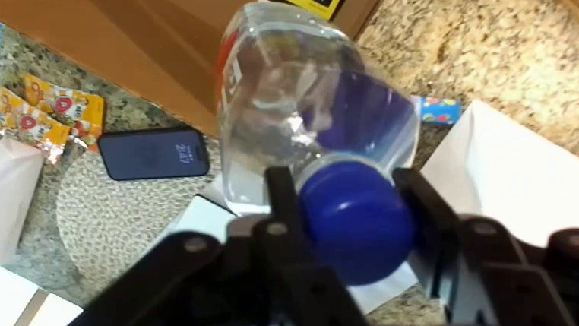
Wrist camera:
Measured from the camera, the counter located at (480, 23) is 73.2 centimeters away.
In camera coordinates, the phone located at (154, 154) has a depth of 74.0 centimeters.
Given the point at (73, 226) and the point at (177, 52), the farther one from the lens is the point at (73, 226).
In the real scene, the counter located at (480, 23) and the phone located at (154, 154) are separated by 45.7 centimeters, point to point.
